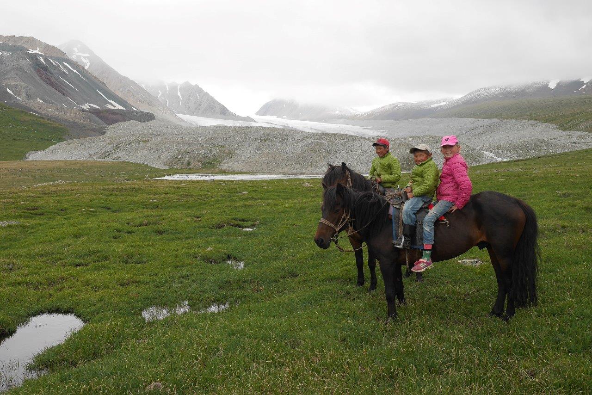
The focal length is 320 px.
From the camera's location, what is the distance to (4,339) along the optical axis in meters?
8.25

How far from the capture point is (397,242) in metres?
7.57

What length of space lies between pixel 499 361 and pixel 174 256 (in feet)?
43.5

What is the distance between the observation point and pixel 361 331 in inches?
267

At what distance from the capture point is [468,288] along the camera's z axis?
908 centimetres

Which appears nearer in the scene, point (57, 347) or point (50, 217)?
point (57, 347)

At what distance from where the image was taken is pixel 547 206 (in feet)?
65.7

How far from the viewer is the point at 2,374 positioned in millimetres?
6734

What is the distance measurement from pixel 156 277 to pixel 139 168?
67615 millimetres

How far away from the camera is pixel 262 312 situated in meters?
8.48

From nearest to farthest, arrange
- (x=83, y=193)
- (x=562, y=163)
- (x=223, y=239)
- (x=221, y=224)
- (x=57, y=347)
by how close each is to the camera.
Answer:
(x=57, y=347) → (x=223, y=239) → (x=221, y=224) → (x=83, y=193) → (x=562, y=163)

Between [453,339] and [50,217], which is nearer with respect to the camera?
[453,339]

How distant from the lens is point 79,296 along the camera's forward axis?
10.5 meters

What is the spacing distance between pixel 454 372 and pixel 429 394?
0.69m

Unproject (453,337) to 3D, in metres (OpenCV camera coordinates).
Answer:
(2.96, 2.65, 5.95)

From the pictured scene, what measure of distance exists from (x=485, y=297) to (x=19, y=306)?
13698 mm

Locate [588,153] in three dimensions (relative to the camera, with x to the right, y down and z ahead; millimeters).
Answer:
(55462, -8273, 59688)

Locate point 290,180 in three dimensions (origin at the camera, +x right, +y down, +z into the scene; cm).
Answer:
(-85, -279, 5066)

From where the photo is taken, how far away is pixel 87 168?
2564 inches

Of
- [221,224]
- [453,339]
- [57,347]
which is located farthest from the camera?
[221,224]

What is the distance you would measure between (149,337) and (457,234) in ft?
25.4

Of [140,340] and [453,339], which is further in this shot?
[140,340]

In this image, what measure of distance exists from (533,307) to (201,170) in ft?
237
